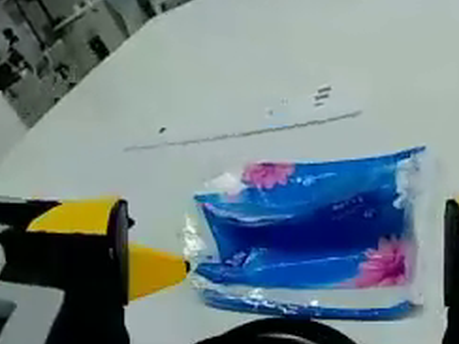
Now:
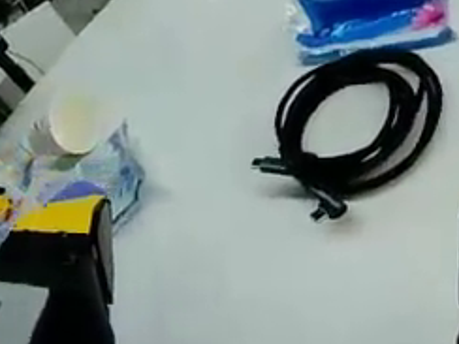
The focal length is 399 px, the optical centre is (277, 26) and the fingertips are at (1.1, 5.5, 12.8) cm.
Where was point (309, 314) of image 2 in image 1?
out of view
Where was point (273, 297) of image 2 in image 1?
out of view
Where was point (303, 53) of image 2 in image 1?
[205, 291]
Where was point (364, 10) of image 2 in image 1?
[291, 241]
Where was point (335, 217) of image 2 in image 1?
out of view
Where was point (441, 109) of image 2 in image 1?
out of view
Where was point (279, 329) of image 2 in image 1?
out of view
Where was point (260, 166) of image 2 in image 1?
out of view
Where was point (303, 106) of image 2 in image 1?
out of view
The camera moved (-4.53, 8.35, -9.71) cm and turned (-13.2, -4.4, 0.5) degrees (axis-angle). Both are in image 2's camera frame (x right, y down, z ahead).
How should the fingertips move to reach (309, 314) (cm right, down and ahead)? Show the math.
Match in image 1: out of view, so can't triangulate
Estimated depth ≈ 15.2 cm
Right of the camera ≈ 1.5 cm
Down from the camera ≈ 13.7 cm
Offset = (right, down, depth) - fingertips = (1.5, 13.7, 15.2) - (1.1, 5.5, 12.8) = (0.4, 8.2, 2.4) cm
If I closed now, would that point be between the fingertips? no
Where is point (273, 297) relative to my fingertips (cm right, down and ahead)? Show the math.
Match in image 1: out of view, so can't triangulate
Estimated depth ≈ 16.9 cm
Right of the camera ≈ -0.2 cm
Down from the camera ≈ 13.9 cm
Offset = (right, down, depth) - fingertips = (-0.2, 13.9, 16.9) - (1.1, 5.5, 12.8) = (-1.3, 8.4, 4.1) cm
If I closed now, would that point be between the fingertips? no
